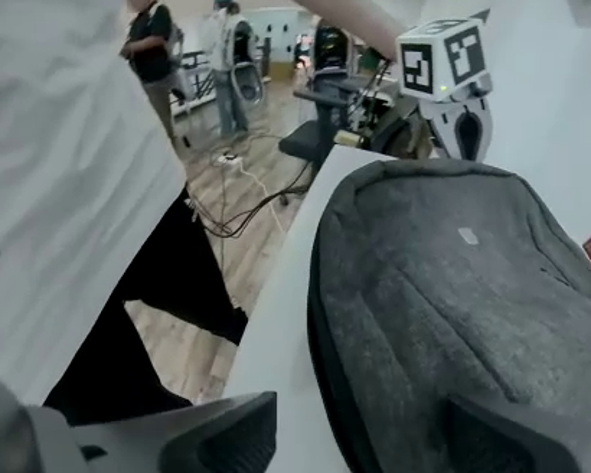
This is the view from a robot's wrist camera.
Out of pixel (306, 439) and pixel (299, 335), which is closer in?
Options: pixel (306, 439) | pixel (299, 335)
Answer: pixel (306, 439)
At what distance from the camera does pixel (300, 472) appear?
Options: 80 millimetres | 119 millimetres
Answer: 80 millimetres
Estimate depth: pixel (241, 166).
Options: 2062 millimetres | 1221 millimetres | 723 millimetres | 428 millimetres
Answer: 2062 millimetres
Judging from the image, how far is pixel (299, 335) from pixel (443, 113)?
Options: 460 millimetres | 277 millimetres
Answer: 277 millimetres
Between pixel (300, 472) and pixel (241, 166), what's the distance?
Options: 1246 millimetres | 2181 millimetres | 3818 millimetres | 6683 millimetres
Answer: 2181 millimetres
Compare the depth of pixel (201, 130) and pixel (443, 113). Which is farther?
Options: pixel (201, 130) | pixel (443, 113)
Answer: pixel (201, 130)
